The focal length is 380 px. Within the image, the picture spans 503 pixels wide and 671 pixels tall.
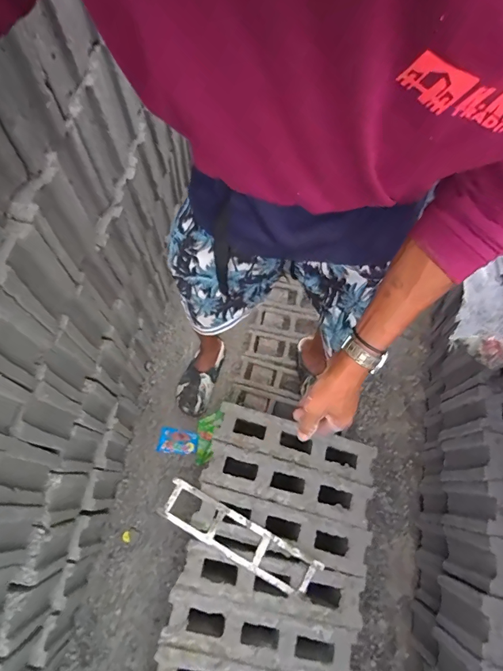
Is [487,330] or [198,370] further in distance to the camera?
[198,370]

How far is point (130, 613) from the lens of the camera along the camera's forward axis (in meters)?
1.034

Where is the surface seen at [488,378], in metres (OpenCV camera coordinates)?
(0.524, 0.095, 0.838)

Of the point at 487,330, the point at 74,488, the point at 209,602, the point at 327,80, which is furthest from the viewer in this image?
the point at 74,488

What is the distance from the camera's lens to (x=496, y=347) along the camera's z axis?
58.5cm

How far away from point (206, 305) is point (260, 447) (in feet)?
1.290

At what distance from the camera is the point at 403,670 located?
3.298ft

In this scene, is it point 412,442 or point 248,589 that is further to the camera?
point 412,442

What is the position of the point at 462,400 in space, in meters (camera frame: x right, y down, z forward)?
(0.496, 0.154, 0.892)

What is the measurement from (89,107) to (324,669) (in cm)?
118.1

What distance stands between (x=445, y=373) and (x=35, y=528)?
3.347 feet

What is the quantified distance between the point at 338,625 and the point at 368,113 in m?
0.969

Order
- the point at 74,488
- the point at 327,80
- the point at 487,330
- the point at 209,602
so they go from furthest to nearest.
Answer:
the point at 74,488, the point at 209,602, the point at 487,330, the point at 327,80

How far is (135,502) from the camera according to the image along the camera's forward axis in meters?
1.129

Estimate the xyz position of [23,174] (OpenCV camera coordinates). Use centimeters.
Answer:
(-31.3, -22.2, 52.1)

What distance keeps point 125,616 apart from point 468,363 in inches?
43.94

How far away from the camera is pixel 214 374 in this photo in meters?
1.238

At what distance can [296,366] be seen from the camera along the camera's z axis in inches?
47.98

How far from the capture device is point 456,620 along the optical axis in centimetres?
76.2

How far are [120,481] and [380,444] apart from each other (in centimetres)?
81.4

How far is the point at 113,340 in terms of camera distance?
0.926 metres

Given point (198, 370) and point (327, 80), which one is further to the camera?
point (198, 370)

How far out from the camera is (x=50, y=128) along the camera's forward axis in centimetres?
55.0
